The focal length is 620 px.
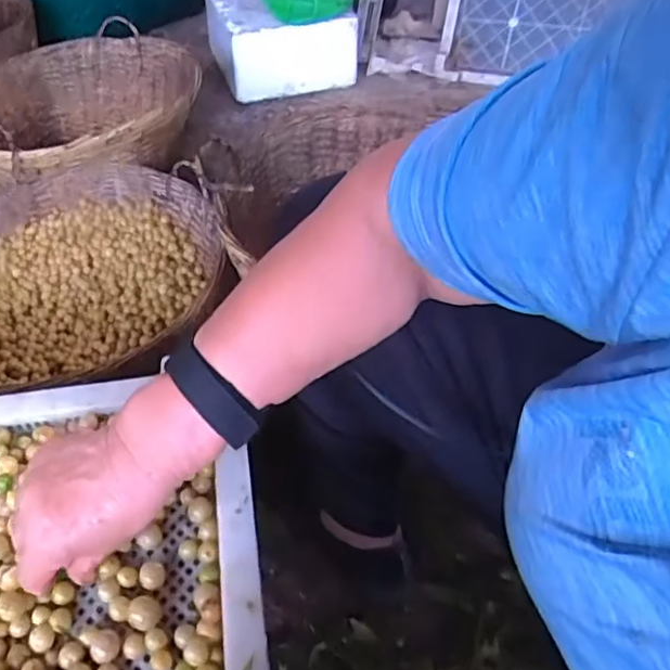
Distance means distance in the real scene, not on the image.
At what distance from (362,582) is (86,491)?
1.486ft

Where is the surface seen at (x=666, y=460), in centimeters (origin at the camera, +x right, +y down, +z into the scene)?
(11.6, 4.4, 25.3)

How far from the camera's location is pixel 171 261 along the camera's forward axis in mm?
950

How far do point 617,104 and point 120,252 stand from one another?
2.869ft

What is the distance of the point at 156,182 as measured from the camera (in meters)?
0.99

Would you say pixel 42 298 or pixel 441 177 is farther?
pixel 42 298

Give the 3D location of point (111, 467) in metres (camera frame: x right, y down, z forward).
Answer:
(-0.138, 0.079, 0.362)

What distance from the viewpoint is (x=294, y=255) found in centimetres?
35.0

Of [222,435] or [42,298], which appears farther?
[42,298]

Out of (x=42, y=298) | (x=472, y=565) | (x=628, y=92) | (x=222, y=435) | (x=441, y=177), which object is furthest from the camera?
(x=42, y=298)

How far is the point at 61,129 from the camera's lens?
1.29m

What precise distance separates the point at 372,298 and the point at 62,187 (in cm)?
84.1

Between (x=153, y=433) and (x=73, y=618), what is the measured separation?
0.16m

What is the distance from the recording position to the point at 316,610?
71.5cm

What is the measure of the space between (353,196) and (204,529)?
259 mm

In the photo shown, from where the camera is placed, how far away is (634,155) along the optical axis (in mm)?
224

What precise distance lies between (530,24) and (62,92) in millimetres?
1049

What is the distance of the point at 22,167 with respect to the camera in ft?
3.15

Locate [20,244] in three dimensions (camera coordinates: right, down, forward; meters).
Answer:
(-0.538, -0.154, 0.971)

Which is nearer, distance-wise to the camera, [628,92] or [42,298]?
[628,92]

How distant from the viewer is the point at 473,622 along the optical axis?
0.71m

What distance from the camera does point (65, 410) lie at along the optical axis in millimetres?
480

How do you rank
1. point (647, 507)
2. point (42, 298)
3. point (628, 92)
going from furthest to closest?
point (42, 298) > point (647, 507) > point (628, 92)
